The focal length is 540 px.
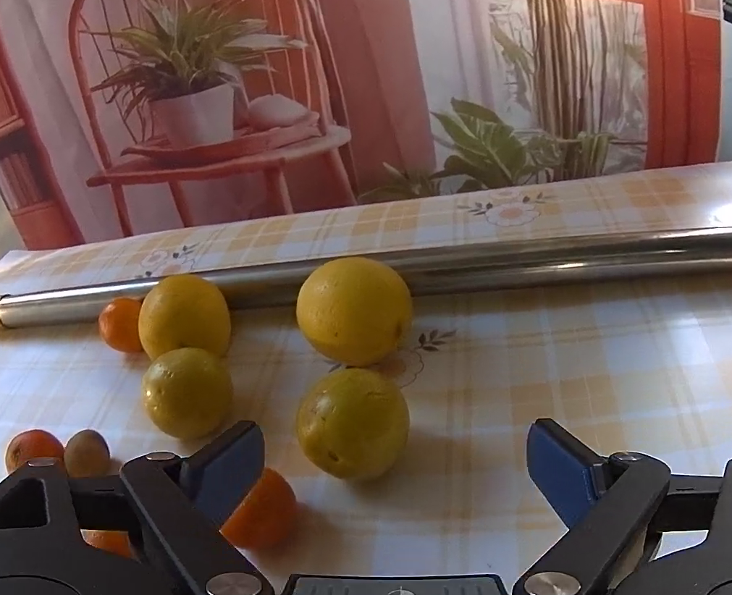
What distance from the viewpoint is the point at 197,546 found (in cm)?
6.5

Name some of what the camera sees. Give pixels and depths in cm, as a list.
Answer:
- checked yellow tabletop (672, 375): 22.5 cm

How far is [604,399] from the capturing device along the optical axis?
22.7 centimetres

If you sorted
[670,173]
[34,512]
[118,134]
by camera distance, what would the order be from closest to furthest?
[34,512]
[670,173]
[118,134]

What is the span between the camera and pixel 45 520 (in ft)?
0.233

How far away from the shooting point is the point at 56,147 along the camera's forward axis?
2.599 ft

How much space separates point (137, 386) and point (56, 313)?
0.132 m

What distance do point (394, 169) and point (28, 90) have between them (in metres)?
0.628

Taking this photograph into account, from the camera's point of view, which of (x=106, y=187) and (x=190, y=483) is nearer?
(x=190, y=483)

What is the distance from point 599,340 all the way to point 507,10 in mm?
467

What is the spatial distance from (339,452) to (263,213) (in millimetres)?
635

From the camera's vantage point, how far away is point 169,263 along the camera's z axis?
43.0 centimetres

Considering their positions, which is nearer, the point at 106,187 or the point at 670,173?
the point at 670,173

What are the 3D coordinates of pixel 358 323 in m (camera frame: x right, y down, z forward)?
(-0.004, 0.012, 0.256)

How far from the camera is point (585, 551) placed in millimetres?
61

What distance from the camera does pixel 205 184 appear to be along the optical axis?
79.2 cm

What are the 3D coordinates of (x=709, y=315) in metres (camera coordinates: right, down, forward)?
(0.182, 0.010, 0.248)

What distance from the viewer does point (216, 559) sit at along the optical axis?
62mm
